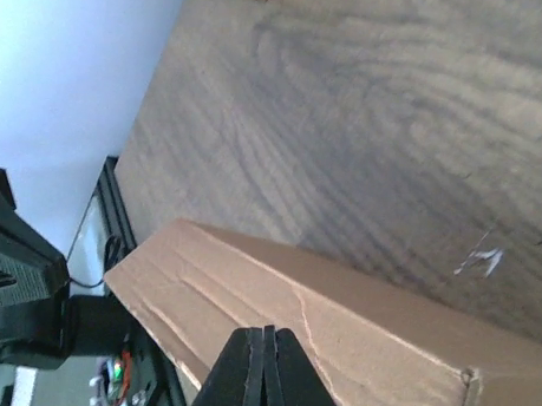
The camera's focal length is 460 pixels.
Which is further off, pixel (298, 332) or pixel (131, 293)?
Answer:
pixel (131, 293)
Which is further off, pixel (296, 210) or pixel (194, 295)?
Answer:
pixel (296, 210)
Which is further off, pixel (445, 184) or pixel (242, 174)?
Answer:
pixel (242, 174)
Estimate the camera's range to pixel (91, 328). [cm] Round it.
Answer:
45
